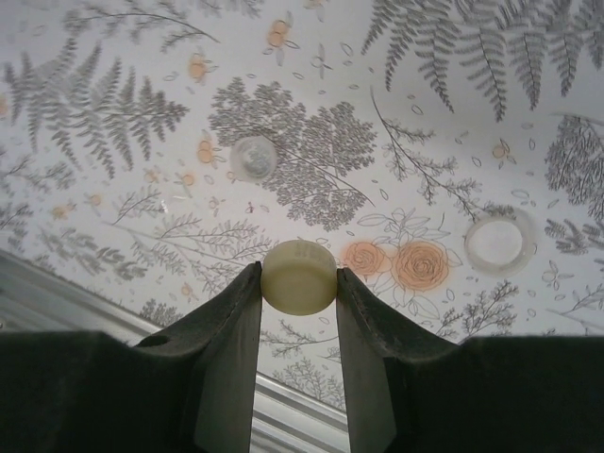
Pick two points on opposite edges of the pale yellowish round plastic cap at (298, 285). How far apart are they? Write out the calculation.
True size: about 3.0 cm
Edge pixels: (298, 240), (298, 315)
Size in pixels = 315 - 240 = 75 px
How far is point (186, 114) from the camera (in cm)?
27.3
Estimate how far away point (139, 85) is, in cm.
27.4
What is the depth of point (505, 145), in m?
0.236
